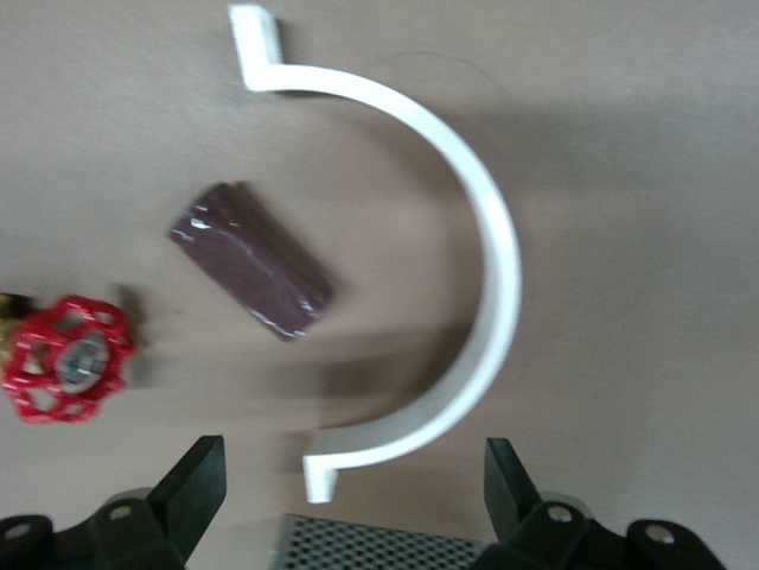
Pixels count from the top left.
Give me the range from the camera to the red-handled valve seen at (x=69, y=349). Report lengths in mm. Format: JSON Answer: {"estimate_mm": 172}
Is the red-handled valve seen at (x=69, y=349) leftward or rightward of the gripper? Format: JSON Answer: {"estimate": "left"}
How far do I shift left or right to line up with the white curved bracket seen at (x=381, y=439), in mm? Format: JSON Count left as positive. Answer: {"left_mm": -9}
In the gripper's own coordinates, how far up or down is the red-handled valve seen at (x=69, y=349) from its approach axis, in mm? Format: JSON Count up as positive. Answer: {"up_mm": 39}
